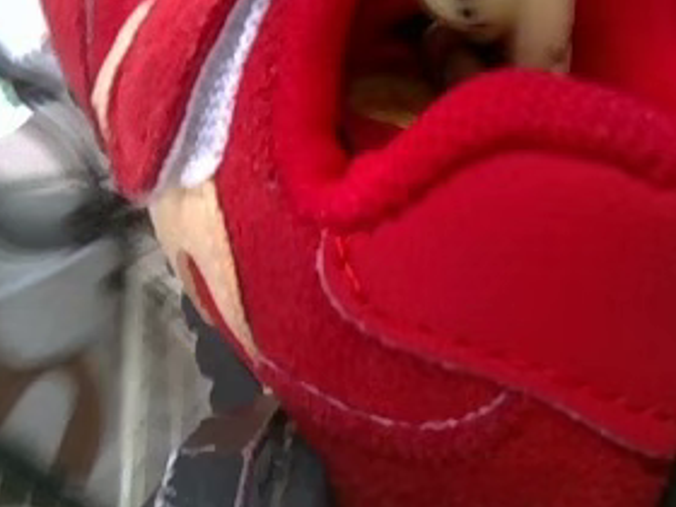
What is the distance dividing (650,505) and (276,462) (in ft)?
0.100

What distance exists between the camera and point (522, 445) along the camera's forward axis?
0.230 feet

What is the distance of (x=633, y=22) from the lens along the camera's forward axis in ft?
0.245

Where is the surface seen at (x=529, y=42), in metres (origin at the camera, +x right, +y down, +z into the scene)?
(0.015, -0.016, 0.075)

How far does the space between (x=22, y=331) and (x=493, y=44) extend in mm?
215

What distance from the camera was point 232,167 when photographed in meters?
0.073

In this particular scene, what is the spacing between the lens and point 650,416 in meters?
0.070

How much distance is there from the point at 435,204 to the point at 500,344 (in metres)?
0.011

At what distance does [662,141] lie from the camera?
6.3 centimetres

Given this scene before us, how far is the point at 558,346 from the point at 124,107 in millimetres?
42

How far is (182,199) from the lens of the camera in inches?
3.04

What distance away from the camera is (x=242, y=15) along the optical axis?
0.241 ft

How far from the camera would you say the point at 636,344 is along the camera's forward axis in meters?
0.068

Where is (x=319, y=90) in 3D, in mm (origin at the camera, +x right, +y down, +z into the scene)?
(-1, -12, 71)

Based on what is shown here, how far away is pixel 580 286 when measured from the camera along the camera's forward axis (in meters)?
0.066

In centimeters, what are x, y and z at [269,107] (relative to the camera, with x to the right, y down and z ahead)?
(-0.5, -1.1, 7.1)

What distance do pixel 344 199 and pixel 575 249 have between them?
16mm
